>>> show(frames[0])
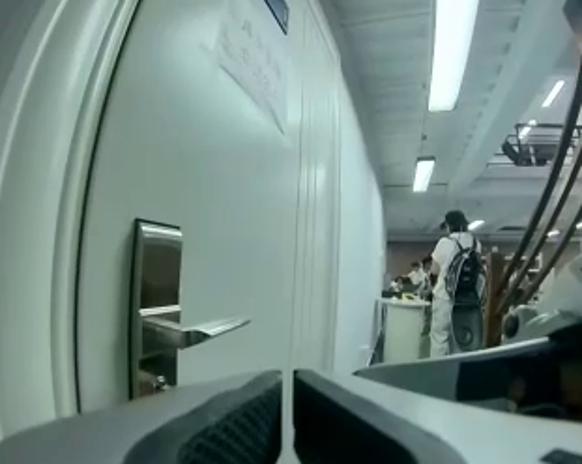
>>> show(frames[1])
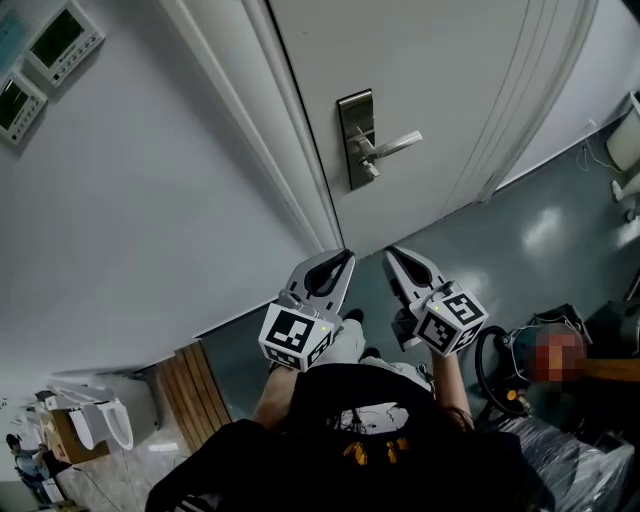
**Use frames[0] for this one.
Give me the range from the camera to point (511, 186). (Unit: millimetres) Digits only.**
3458

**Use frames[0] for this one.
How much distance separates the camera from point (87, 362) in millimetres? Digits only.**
223

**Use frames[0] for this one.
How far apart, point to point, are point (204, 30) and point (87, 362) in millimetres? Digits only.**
478

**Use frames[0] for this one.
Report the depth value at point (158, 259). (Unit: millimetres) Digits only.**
306

